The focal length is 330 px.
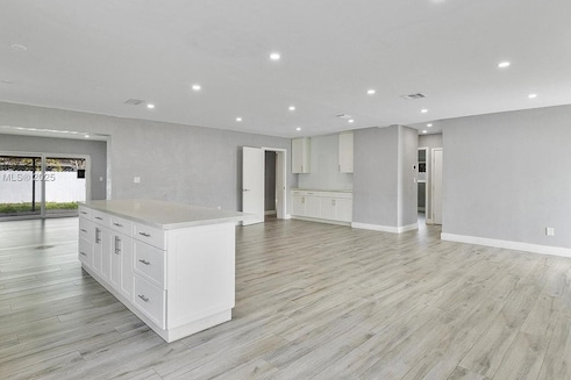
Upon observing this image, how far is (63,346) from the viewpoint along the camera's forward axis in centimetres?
248

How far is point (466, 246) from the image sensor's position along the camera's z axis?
6209 millimetres

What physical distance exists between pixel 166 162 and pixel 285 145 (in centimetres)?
379

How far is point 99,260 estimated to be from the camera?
3680 mm

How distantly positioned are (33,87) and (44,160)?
633 centimetres

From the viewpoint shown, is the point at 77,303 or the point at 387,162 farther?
the point at 387,162

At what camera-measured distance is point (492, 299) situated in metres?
3.61

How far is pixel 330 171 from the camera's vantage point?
9.57 m

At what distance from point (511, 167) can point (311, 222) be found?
486 cm

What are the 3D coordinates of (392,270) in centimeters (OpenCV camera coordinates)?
(145, 108, 463)

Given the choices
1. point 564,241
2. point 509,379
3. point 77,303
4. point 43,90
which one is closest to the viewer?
point 509,379

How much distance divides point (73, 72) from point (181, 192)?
403 centimetres

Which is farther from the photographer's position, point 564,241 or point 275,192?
point 275,192

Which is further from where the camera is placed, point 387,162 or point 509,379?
point 387,162

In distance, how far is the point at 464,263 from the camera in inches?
199

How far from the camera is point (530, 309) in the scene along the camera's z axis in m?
3.35

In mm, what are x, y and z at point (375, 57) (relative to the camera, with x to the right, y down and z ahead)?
(900, -1342, 3346)

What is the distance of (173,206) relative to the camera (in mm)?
3752

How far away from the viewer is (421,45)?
10.0 feet

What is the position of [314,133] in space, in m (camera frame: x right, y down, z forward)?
(0.78, -1.56, 9.02)

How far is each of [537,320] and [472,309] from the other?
20.0 inches

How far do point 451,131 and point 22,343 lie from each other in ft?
23.4

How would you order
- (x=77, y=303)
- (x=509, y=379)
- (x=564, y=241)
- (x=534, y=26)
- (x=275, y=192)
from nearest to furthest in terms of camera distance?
(x=509, y=379) < (x=534, y=26) < (x=77, y=303) < (x=564, y=241) < (x=275, y=192)
